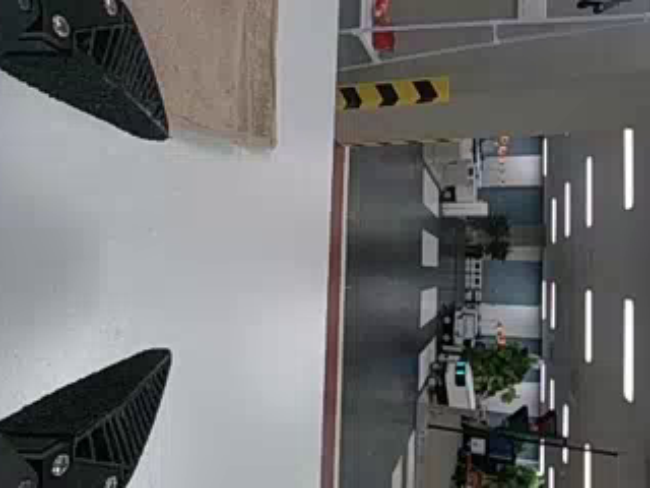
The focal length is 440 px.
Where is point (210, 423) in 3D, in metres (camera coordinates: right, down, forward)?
(-0.088, 0.139, 0.343)

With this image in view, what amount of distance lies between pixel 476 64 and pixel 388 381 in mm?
3580

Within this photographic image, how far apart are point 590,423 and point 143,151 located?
9338 millimetres

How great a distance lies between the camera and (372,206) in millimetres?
3953

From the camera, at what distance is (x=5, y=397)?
0.202 meters

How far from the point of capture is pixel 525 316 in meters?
13.311

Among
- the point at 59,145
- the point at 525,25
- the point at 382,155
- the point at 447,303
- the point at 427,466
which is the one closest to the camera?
the point at 59,145

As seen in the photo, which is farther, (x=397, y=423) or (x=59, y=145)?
(x=397, y=423)

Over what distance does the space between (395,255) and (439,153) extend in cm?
288.4

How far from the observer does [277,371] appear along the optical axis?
1.452 feet

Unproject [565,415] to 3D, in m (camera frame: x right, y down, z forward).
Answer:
(5.682, 4.052, 10.132)

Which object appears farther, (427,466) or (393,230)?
(427,466)

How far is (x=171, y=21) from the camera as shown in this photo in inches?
10.99

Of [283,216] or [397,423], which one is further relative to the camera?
[397,423]

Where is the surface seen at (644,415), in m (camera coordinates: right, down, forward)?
(3.698, 1.985, 4.916)

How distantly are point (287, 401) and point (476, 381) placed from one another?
9.008 metres

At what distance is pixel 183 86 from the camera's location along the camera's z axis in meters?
0.289

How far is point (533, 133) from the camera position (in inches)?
103.12

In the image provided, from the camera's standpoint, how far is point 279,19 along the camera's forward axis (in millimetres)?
434

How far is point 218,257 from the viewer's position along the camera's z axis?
1.146 ft

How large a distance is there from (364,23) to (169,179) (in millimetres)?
1882

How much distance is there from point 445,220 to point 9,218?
33.755 ft

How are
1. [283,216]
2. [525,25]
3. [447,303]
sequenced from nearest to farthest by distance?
[283,216], [525,25], [447,303]
